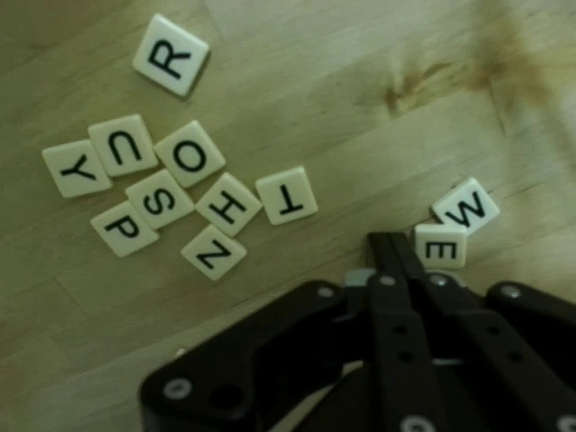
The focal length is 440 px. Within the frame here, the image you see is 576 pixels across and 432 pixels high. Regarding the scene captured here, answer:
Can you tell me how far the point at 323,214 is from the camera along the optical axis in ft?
0.553

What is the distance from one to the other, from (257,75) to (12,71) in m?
0.080

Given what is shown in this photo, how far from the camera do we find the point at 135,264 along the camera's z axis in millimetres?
179

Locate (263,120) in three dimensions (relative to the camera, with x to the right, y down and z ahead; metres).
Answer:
(-0.008, -0.033, 0.153)

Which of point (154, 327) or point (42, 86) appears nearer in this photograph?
point (42, 86)

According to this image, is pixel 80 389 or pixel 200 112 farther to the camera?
pixel 80 389

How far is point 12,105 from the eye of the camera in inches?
6.03

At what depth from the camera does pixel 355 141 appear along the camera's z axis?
15.6cm

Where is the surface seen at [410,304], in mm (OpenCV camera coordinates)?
(32, 23, 113)

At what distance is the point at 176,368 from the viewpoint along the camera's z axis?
92mm

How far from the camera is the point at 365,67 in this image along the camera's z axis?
145 mm

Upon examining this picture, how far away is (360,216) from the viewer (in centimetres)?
16.8

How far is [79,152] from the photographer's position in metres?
0.156

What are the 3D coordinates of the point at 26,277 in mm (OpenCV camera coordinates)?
(-106, 25, 183)

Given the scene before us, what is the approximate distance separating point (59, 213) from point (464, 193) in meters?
0.153

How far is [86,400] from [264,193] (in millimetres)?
139

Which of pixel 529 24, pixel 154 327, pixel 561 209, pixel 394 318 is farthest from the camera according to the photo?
pixel 154 327

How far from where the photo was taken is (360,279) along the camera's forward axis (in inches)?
6.35

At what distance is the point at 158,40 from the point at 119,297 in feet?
0.343

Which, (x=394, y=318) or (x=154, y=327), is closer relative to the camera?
(x=394, y=318)

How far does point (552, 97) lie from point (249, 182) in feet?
0.360

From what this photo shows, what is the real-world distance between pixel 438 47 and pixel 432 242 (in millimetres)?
72

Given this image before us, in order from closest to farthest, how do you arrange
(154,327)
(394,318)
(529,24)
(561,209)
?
1. (394,318)
2. (529,24)
3. (561,209)
4. (154,327)
